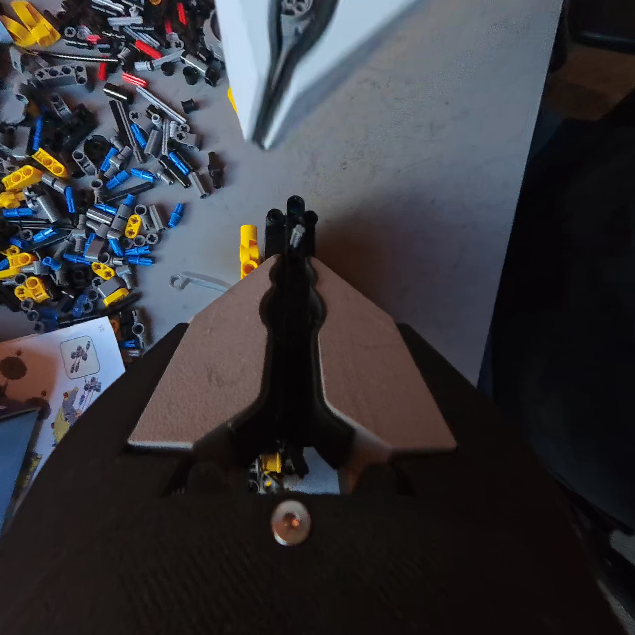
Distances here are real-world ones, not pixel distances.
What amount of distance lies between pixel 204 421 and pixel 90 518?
23 mm

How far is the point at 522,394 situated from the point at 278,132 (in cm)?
28.7

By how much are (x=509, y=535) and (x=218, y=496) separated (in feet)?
0.152

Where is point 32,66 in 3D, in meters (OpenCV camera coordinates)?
(-0.187, -0.164, 0.188)

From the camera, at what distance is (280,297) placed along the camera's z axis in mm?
127

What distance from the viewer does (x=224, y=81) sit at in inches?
8.19

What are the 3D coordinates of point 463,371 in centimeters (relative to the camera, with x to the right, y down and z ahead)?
(9.2, 3.2, 22.5)

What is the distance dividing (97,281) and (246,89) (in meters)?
0.168

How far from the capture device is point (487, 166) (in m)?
0.229

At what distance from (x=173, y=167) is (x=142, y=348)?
0.381ft

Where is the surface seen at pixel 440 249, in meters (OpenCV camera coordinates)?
(0.080, -0.047, 0.225)

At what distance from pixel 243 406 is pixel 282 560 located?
0.098 ft

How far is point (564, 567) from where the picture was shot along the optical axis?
0.180 feet

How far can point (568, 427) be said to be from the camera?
267mm

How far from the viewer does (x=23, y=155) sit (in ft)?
0.608

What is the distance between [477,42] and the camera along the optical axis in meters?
0.229

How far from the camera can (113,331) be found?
0.617 ft

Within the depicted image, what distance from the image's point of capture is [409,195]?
0.223 metres
